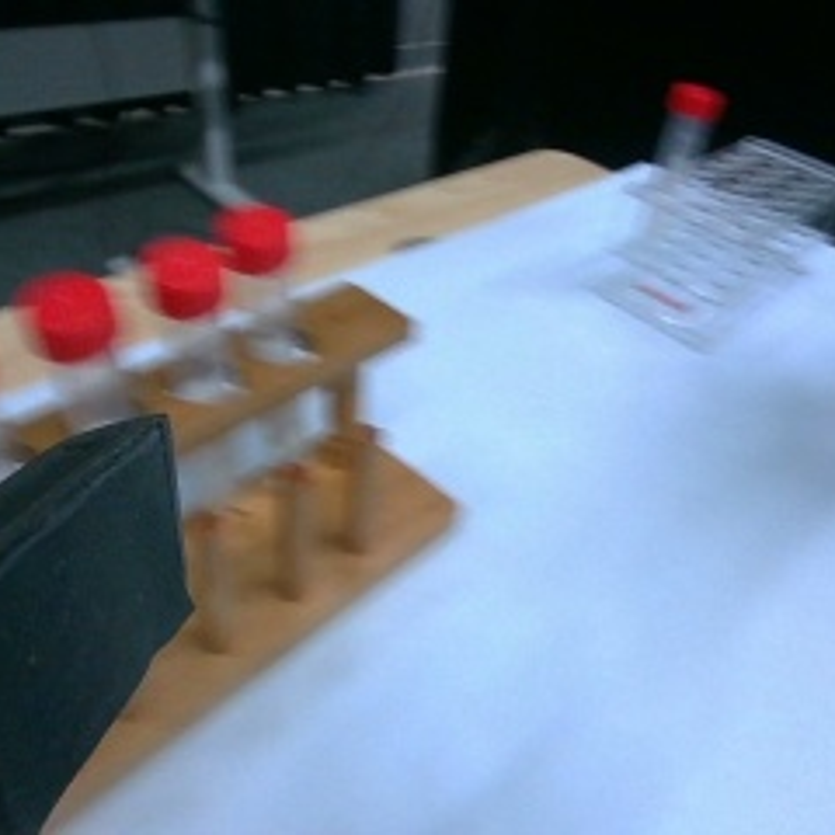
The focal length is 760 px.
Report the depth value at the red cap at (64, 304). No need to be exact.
17 cm
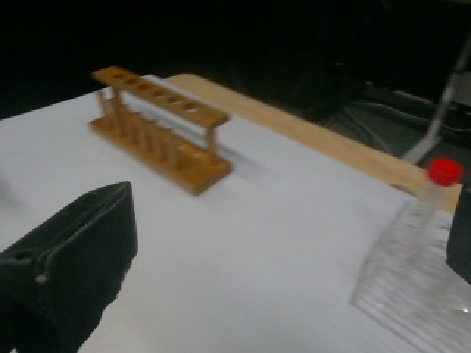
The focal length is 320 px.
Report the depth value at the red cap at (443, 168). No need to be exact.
23 cm
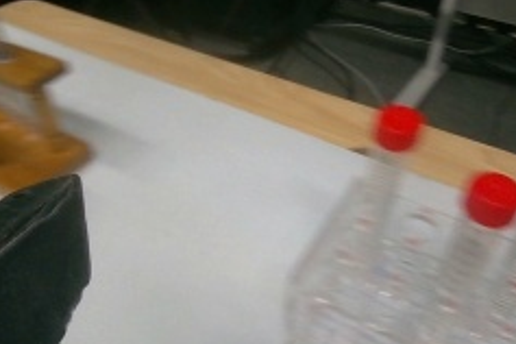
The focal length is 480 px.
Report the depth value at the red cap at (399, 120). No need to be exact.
20 cm
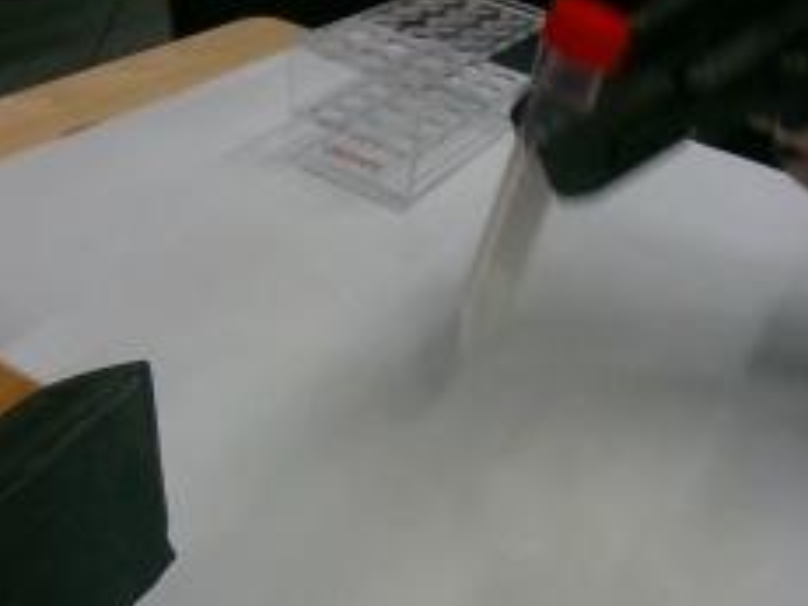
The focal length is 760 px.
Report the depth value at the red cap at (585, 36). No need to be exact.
19 cm
